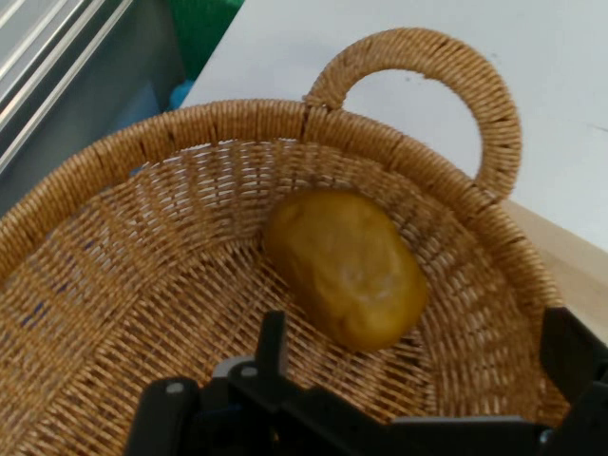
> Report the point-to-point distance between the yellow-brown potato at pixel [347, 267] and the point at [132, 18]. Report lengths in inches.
17.5
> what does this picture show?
a brown potato lying in a woven basket, with a black gripper in the foreground.
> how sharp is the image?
a bit soft and blurry
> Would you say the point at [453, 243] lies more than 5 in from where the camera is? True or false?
true
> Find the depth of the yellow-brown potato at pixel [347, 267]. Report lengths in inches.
10.6
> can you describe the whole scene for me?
a woven wicker basket with a looped handle sits on or by a white surface, and a single yellow-brown potato rests inside it. black gripper parts reach in along the bottom edge. at the upper left there's something grey with shiny metallic strips, plus a bit of green.
